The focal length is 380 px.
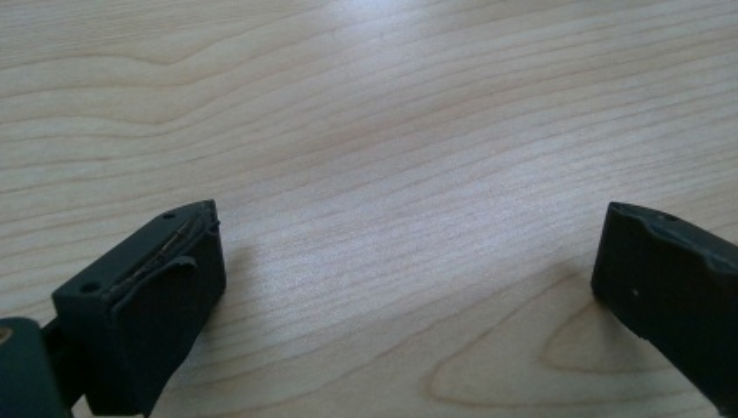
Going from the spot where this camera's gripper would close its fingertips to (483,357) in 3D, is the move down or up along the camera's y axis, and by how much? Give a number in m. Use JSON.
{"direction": "down", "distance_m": 0.033}

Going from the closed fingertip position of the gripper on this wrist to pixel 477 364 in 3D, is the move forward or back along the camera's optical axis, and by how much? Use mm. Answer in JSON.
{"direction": "back", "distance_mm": 24}

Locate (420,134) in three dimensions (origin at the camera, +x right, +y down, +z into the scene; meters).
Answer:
(0.015, -0.022, 0.114)

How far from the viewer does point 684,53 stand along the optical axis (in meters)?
0.127

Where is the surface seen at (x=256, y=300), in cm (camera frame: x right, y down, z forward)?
(-2.8, 2.3, 9.5)

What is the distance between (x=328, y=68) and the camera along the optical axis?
0.410ft

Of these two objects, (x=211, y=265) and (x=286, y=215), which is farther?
(x=286, y=215)

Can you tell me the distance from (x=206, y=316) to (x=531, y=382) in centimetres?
7.5

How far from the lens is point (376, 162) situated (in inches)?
4.35

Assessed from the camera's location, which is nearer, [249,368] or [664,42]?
[249,368]

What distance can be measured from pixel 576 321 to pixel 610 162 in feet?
0.160

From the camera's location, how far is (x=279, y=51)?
128mm

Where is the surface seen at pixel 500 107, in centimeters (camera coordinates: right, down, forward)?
(4.1, -3.2, 11.8)

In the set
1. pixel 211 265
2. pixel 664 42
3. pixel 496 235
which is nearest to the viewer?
pixel 211 265

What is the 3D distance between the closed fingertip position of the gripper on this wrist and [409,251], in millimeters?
15

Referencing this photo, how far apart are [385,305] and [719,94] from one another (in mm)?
126

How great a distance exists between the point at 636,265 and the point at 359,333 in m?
0.060

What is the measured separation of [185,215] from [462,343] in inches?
2.70

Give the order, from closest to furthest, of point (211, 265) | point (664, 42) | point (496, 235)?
point (211, 265) < point (496, 235) < point (664, 42)

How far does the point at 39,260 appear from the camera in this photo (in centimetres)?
10.0

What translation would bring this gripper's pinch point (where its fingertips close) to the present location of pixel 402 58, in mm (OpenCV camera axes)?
(1, -53, 15)

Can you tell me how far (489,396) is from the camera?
8.5 cm

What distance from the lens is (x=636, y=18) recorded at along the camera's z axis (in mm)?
134

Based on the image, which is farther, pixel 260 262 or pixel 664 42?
pixel 664 42

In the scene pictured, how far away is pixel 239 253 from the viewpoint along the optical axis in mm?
100

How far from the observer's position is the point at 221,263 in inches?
3.47

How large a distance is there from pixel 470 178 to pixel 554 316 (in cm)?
4.2
